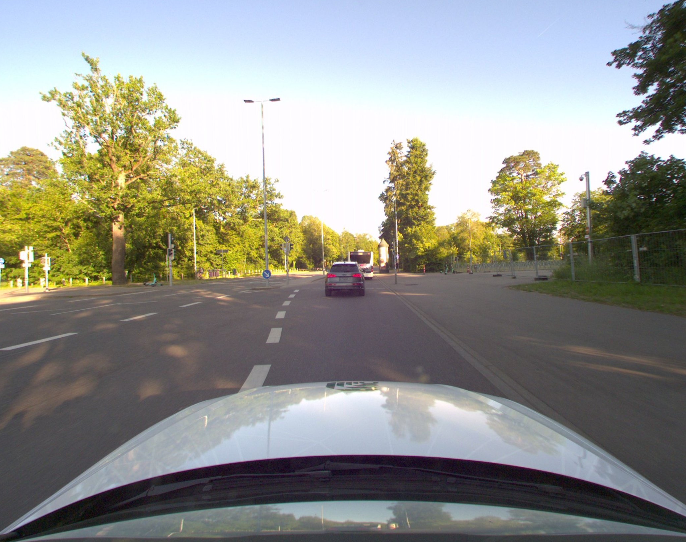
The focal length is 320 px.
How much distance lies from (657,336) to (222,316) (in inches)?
377

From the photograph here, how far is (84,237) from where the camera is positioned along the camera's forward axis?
4105 centimetres

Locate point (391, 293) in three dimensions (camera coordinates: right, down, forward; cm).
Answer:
(235, 105, 1570)

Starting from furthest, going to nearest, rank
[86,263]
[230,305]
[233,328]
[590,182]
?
[86,263] → [590,182] → [230,305] → [233,328]

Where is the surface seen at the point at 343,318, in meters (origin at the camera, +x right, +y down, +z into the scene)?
(0.01, 1.24, 8.52)

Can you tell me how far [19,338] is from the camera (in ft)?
23.0

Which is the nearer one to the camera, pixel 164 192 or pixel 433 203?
pixel 164 192

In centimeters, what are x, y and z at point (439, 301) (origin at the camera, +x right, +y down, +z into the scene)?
(337, 105, 1128)

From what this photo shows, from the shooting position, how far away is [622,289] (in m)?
10.3

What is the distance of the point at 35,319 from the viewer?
9.41 m

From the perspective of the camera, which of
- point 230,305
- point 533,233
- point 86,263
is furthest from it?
point 533,233

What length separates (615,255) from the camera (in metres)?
13.5

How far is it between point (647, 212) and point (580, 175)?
218 inches

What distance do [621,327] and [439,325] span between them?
11.0ft

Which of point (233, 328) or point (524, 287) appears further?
point (524, 287)

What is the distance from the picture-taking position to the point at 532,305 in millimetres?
9054

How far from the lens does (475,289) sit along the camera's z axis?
578 inches

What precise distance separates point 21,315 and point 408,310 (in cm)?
1221

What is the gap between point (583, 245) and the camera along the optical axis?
1935cm

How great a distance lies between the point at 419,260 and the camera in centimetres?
4268

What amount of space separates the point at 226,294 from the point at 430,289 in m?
10.2

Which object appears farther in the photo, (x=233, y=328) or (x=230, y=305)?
(x=230, y=305)

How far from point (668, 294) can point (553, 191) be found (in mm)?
60637
